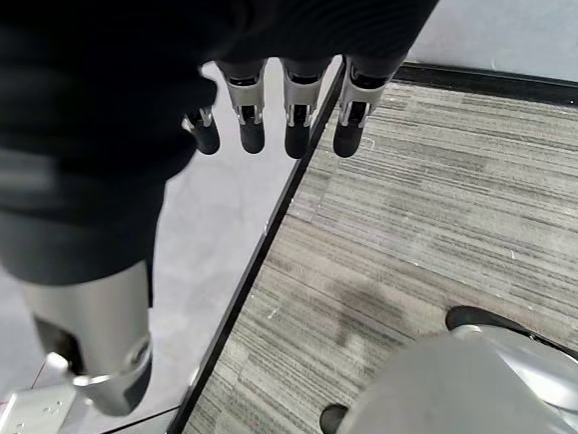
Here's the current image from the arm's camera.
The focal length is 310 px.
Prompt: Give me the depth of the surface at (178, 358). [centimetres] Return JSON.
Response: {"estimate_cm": 60.4}

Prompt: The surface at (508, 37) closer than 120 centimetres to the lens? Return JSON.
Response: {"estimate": true}

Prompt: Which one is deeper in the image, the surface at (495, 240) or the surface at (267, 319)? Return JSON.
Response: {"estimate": "surface at (267, 319)"}

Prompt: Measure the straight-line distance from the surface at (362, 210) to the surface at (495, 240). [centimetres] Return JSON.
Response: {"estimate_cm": 23.9}

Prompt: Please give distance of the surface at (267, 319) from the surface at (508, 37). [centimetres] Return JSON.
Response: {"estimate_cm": 69.0}

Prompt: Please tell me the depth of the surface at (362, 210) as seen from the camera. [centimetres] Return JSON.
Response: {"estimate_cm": 68.6}

